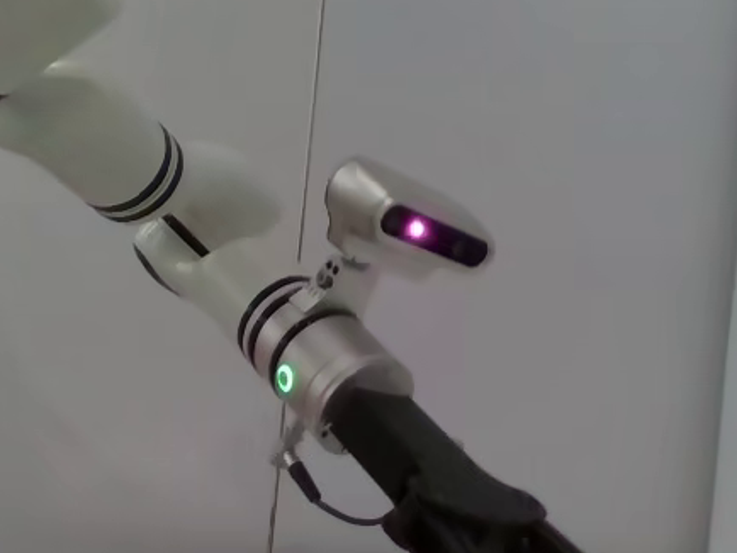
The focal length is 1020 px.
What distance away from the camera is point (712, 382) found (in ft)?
2.681

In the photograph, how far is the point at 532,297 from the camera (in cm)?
79.1

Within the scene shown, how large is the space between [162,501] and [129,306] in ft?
0.478

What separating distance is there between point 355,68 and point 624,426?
34.6 cm

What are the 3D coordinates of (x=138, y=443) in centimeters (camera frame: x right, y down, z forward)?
(-16.8, 12.2, 75.3)

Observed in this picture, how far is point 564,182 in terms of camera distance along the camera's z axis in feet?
2.592

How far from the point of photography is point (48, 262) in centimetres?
73.7

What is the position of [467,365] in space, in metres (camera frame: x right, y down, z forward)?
(0.076, 0.068, 0.786)

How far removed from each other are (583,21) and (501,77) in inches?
3.03

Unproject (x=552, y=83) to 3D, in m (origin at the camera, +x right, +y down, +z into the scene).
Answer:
(0.140, -0.147, 0.784)

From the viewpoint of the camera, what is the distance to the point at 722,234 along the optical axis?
0.814 m

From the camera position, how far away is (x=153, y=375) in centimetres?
75.2

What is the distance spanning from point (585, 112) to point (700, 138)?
0.096 metres

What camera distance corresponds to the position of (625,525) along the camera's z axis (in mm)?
811

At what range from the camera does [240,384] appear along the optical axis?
2.493ft

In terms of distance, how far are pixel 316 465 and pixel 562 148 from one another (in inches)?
12.03

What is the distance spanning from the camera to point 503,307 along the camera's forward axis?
31.02 inches

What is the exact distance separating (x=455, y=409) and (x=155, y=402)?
22.5cm
